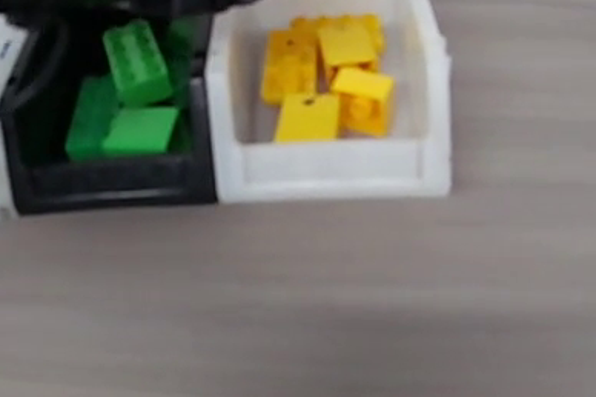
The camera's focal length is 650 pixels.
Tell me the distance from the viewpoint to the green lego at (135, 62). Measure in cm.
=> It's 37.8 cm away.
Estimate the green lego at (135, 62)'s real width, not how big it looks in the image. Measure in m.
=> I'd put it at 0.032 m.
